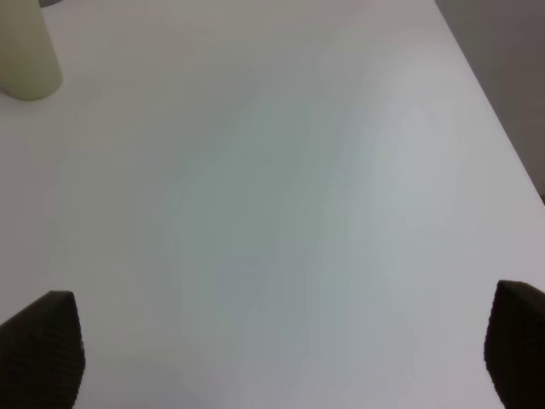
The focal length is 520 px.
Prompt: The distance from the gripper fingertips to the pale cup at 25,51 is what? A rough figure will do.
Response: The pale cup at 25,51 is 18 inches away.

